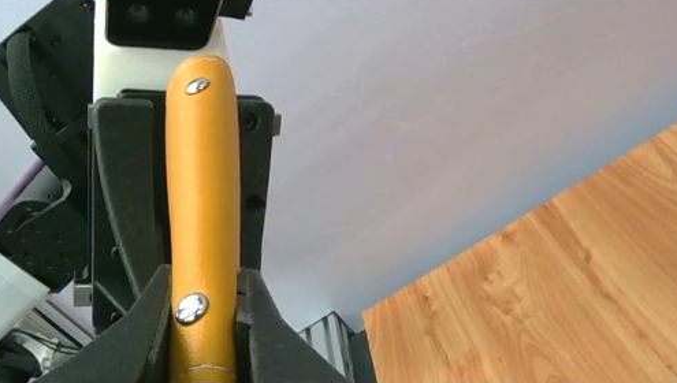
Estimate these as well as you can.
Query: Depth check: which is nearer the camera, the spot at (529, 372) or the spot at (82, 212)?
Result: The spot at (82, 212) is closest.
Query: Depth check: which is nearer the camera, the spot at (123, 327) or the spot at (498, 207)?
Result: The spot at (123, 327) is closest.
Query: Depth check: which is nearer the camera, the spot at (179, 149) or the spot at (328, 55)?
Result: The spot at (179, 149) is closest.
